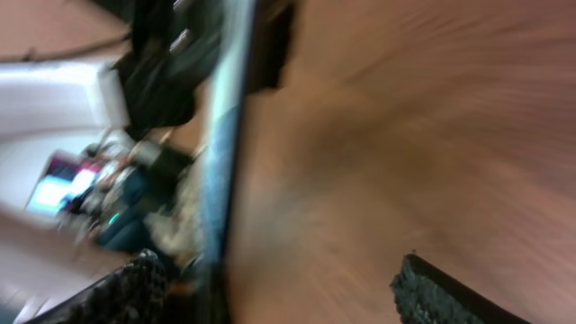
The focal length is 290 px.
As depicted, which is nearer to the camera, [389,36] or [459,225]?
[459,225]

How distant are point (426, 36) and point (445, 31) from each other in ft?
0.080

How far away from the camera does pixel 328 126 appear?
0.433 metres

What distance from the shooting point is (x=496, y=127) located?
0.810ft

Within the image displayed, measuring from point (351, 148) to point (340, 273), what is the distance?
15.1 centimetres

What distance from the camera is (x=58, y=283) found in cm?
30.1

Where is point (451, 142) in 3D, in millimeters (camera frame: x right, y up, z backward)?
(156, 17, -273)

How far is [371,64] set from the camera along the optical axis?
0.413 metres

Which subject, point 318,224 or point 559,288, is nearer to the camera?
point 559,288

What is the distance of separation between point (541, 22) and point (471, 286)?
23.5 centimetres

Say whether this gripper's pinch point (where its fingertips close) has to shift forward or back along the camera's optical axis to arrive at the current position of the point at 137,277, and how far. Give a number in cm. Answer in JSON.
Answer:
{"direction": "back", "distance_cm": 1.8}

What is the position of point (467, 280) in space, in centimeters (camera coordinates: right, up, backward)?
(13.7, -9.0, -21.8)

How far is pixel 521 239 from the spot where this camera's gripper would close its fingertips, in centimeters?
19.8

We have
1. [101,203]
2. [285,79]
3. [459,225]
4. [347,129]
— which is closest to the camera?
[459,225]

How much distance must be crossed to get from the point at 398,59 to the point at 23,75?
1.253ft

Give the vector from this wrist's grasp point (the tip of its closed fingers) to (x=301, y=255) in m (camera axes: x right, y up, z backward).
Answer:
(0.020, -0.084, -0.272)

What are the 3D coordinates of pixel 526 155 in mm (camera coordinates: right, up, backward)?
(184, 4, -221)

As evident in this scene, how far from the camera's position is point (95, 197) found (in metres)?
2.570

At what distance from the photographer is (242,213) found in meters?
0.526

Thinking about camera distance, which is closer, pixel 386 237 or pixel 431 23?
pixel 386 237

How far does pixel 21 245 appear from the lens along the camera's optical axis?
0.283m

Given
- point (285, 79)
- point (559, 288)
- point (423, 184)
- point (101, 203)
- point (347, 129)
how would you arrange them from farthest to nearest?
point (101, 203)
point (285, 79)
point (347, 129)
point (423, 184)
point (559, 288)

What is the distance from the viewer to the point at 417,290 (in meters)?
0.082

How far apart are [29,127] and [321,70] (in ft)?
1.361

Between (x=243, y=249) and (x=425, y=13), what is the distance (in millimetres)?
429

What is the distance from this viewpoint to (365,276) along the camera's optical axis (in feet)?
0.931

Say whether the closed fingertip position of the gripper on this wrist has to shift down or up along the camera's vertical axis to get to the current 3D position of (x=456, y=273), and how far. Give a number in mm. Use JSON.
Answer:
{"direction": "down", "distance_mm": 52}
